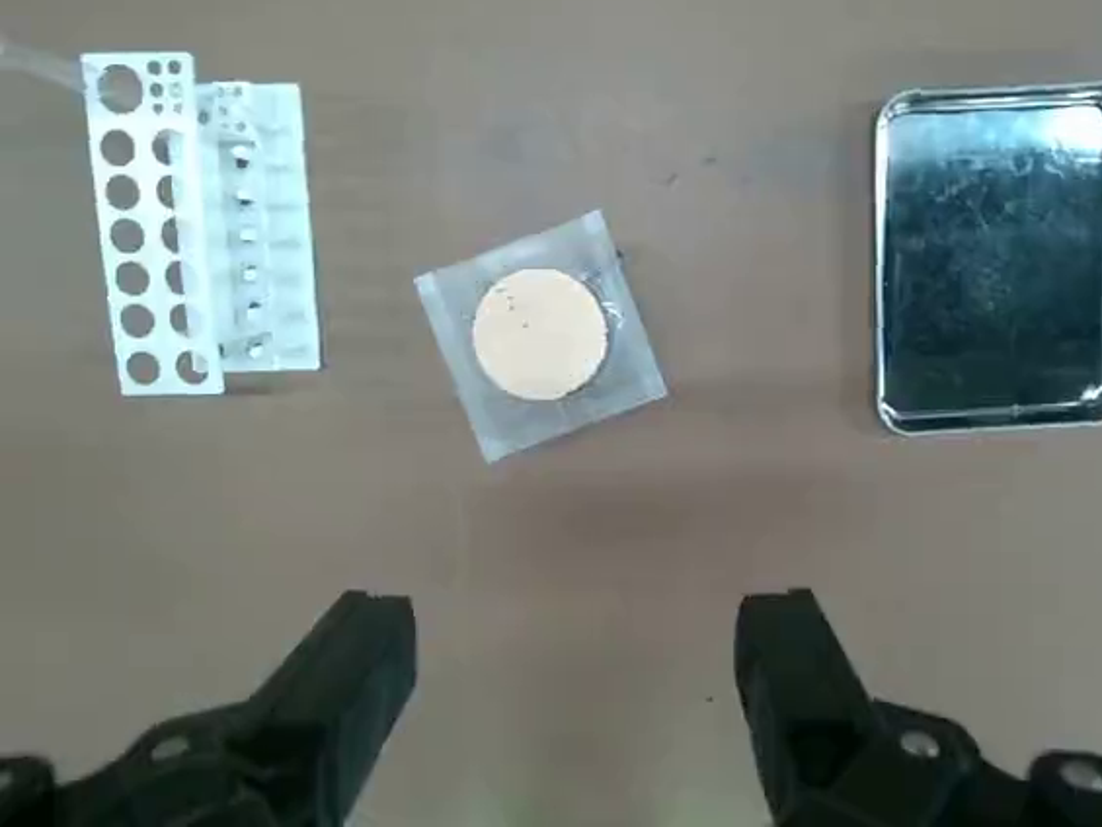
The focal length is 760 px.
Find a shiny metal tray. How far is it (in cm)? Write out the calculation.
Location: (1007, 188)
Opposite edges: (1011, 88), (1011, 426)
Span in the image = 426 − 88 = 338 px
Real span ≈ 26.4 cm
Depth = focal length × real span ÷ span in the image = 760 × 26.4 ÷ 338 = 59.4 cm
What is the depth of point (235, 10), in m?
0.56
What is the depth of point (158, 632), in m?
0.64
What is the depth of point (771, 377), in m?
0.61
